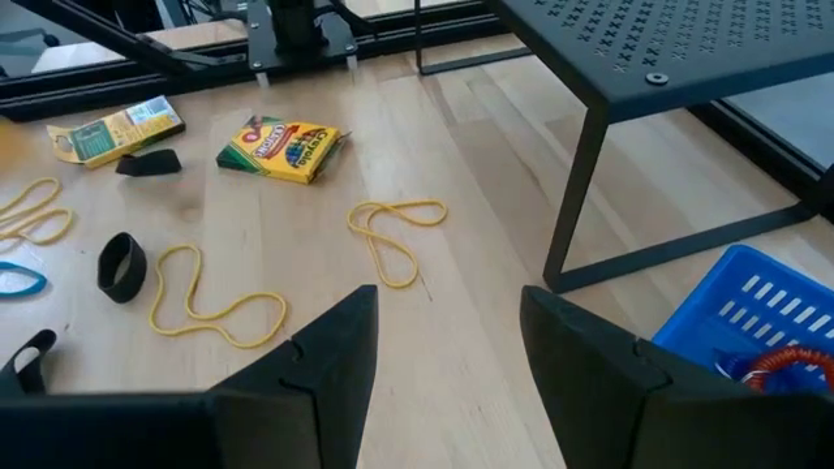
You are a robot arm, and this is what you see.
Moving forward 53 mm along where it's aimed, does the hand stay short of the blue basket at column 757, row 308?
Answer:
Yes.
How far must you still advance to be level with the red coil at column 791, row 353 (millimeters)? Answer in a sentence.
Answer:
The fingertips would draw even with the red coil at column 791, row 353 after a forward move of 101 mm.
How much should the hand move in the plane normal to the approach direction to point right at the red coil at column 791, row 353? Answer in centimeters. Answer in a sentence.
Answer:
The in-plane displacement from the gripper axis to the red coil at column 791, row 353 amounts to 20.0 cm right and 9.0 cm down.
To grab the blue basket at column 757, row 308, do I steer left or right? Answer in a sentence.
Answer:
To reach the blue basket at column 757, row 308, the hand has to go right.
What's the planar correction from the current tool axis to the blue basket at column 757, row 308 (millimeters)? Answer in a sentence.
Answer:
To center the blue basket at column 757, row 308 on the tool axis, the gripper moves 194 mm right and 74 mm down.
